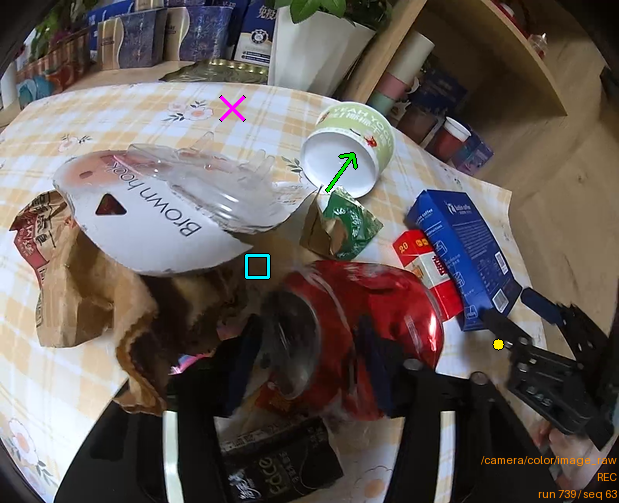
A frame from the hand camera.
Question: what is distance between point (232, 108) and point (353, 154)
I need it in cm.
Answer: 18.9

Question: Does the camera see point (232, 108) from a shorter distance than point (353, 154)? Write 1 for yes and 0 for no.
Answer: 0

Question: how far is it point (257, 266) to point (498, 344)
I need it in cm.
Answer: 29.5

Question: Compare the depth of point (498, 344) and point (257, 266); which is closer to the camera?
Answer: point (257, 266)

